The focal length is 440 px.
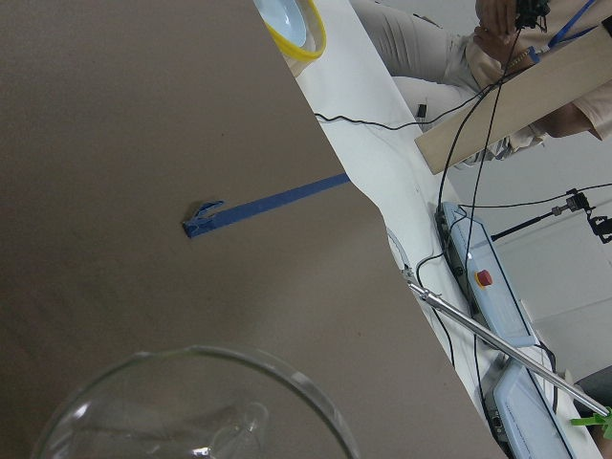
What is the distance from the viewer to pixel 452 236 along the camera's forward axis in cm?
83.1

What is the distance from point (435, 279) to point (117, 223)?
0.624 metres

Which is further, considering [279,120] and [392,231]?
[392,231]

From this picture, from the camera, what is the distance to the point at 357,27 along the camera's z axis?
3.461ft

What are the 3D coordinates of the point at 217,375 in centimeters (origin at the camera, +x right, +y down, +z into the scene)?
(-4.6, 7.4, 23.1)

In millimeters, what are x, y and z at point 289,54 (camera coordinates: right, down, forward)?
(-22, -232, 579)

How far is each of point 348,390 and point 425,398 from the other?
10.3 centimetres

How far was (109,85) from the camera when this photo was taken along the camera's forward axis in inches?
10.26

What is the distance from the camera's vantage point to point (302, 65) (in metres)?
0.627

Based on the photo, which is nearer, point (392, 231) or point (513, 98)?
point (392, 231)

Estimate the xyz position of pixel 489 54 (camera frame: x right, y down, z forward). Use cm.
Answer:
(55.2, -53.9, 134.3)

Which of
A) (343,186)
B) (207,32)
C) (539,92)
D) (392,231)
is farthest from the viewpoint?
(539,92)

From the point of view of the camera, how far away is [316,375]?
28.6cm

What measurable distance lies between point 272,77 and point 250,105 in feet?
0.204

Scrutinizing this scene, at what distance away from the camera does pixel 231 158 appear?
1.040ft

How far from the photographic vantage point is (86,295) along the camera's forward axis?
19.9 cm

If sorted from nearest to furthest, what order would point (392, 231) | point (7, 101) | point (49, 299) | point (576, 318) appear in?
point (49, 299) < point (7, 101) < point (392, 231) < point (576, 318)

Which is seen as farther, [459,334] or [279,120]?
[459,334]

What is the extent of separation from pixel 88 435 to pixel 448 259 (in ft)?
2.436

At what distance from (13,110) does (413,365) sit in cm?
33.4

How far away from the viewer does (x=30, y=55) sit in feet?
0.751

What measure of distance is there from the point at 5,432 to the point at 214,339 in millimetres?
102

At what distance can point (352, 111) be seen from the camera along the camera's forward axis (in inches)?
31.81
